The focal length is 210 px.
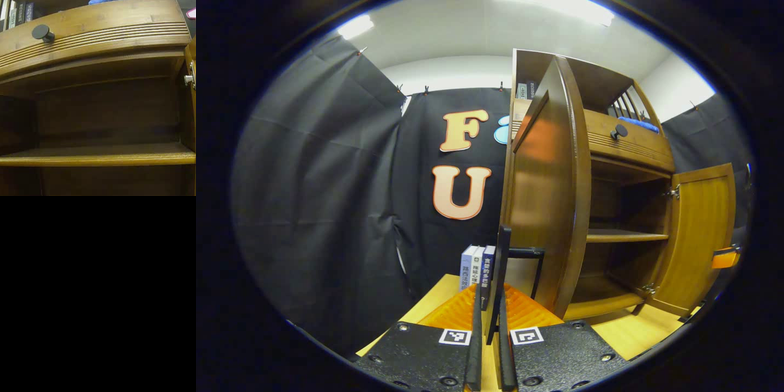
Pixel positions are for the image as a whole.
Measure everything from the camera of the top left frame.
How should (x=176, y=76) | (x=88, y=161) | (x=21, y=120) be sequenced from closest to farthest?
1. (x=88, y=161)
2. (x=176, y=76)
3. (x=21, y=120)

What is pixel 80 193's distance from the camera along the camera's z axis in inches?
29.86

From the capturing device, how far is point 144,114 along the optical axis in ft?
2.415

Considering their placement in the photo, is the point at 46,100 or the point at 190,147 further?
the point at 46,100

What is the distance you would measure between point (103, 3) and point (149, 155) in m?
0.390

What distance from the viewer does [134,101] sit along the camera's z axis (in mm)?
752

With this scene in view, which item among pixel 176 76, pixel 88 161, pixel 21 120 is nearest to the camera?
pixel 88 161

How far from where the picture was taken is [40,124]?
827 millimetres

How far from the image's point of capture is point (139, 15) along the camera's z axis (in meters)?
0.407

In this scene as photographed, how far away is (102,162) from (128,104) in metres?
0.410

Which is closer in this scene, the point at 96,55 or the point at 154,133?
the point at 96,55

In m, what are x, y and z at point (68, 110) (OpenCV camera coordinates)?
(-0.117, 0.054, 0.809)

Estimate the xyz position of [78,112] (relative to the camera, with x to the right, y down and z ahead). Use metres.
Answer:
(-0.075, 0.065, 0.797)

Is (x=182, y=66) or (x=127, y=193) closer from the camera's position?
(x=182, y=66)

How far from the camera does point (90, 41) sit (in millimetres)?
420

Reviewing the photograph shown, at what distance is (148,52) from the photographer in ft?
1.308

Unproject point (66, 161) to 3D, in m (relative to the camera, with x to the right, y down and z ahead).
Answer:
(-0.064, 0.143, 0.391)

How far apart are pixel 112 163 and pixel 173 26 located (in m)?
0.334

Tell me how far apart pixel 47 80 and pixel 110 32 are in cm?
23.6

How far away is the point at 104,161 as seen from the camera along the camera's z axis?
1.229 ft

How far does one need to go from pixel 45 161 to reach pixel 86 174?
1.345ft

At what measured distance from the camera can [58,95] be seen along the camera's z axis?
829 millimetres

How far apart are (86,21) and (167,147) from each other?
0.388 m
